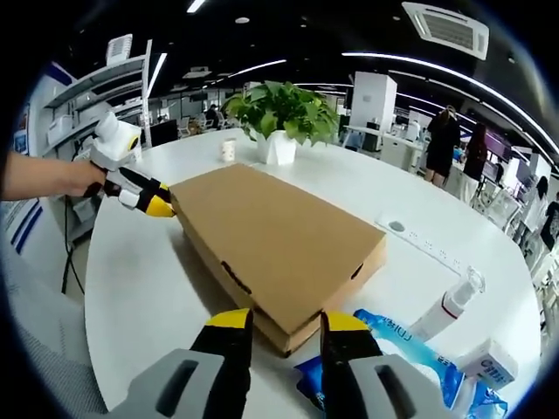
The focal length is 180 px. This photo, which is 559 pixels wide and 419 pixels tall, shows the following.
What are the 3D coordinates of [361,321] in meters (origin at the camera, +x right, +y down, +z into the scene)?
(0.042, 0.055, 0.088)

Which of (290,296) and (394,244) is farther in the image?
(394,244)

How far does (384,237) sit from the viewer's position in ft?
0.57

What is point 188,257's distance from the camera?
261mm

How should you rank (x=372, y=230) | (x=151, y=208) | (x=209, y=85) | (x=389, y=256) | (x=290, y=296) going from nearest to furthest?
1. (x=290, y=296)
2. (x=372, y=230)
3. (x=151, y=208)
4. (x=389, y=256)
5. (x=209, y=85)

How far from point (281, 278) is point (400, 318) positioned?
7.45 inches

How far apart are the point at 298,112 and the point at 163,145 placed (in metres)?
1.17

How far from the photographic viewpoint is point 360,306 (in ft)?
0.69

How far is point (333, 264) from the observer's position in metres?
0.14

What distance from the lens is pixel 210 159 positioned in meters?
0.69

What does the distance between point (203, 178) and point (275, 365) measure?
0.915 ft

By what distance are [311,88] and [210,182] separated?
267.15 inches

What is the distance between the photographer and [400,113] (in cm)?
450.6

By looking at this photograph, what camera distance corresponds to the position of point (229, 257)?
0.14 m

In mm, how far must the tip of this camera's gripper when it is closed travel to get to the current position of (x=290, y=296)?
16

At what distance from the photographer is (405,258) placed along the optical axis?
28.2 centimetres

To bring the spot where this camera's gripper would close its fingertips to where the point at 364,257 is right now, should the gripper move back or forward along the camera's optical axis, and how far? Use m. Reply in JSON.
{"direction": "forward", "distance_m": 0.020}

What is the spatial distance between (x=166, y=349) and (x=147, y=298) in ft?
0.28

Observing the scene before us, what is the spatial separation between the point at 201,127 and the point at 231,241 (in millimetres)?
5596

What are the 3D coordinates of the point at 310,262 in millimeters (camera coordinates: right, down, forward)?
(19, 30, 143)

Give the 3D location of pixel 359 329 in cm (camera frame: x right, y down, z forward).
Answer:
(3.9, 5.6, 8.1)

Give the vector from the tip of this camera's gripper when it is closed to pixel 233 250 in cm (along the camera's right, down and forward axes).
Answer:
(-5.6, -3.4, 2.3)

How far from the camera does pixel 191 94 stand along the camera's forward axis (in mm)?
4507

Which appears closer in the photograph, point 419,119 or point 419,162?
point 419,162

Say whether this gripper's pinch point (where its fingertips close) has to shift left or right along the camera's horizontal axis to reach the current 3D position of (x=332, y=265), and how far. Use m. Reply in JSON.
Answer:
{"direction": "right", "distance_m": 0.025}

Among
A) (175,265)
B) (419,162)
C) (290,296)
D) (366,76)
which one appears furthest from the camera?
(366,76)

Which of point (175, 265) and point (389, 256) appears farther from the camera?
point (389, 256)
